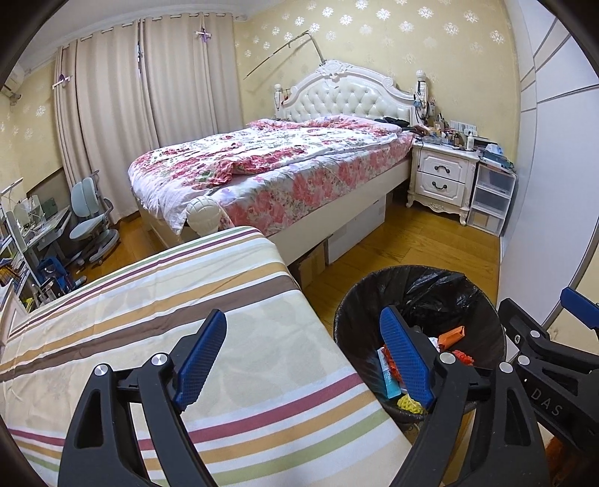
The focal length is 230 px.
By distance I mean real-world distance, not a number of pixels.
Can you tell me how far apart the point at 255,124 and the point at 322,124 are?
0.87 m

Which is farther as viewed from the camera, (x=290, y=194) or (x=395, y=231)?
(x=395, y=231)

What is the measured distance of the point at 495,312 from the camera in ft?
0.84

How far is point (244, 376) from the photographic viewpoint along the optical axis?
0.18 metres

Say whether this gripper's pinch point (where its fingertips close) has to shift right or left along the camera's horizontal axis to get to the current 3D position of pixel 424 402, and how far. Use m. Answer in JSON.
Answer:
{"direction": "right", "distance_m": 0.042}

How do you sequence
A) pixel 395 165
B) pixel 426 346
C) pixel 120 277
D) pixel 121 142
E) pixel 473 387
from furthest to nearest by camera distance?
pixel 121 142, pixel 395 165, pixel 120 277, pixel 426 346, pixel 473 387

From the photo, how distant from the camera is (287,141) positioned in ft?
3.52

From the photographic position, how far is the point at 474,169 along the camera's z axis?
3.984 feet

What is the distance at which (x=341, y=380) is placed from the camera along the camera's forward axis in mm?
171

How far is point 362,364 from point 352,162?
900 mm

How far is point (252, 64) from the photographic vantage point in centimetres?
236.5

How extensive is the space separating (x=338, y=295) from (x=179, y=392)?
105.5 cm

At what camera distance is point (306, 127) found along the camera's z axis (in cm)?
179.1

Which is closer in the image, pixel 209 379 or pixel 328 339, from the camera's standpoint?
pixel 209 379

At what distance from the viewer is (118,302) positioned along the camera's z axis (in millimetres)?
260

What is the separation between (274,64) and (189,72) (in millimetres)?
1114

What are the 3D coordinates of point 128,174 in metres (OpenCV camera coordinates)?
(-1.424, -0.639, 1.404)

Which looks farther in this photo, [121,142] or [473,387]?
[121,142]

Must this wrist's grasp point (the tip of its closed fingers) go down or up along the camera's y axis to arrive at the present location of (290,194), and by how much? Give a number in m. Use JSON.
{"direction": "up", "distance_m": 0.232}

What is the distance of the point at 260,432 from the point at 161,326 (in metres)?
0.17

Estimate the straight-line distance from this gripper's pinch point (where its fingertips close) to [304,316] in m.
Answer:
0.11

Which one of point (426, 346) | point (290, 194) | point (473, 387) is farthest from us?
point (290, 194)

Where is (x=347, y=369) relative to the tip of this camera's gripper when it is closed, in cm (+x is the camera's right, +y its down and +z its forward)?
(4.0, 6.8, 5.0)

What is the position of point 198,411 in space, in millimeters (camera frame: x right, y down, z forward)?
(-88, 136, 145)

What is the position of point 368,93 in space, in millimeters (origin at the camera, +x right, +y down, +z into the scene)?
(630, -1504, 1737)

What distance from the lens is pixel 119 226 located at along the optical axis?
211.5 centimetres

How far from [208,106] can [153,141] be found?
853mm
